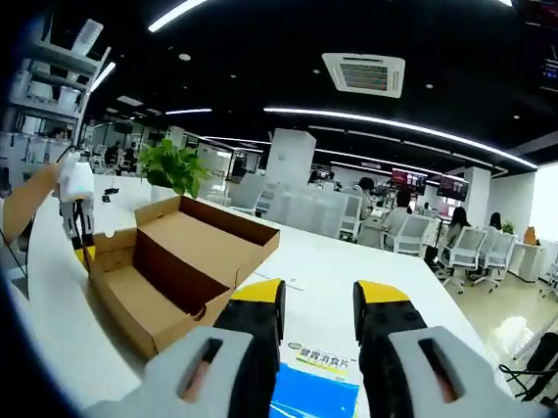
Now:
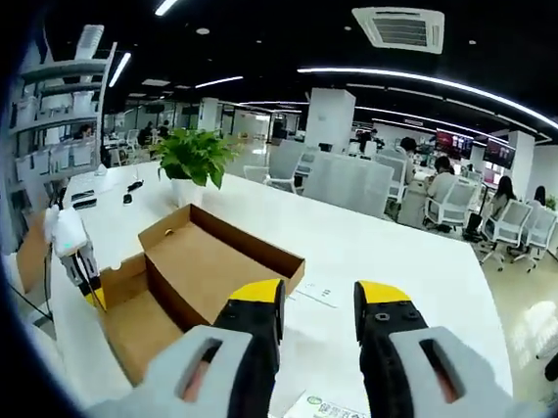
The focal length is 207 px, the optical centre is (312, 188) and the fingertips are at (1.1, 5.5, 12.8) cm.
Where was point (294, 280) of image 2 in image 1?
[267, 248]
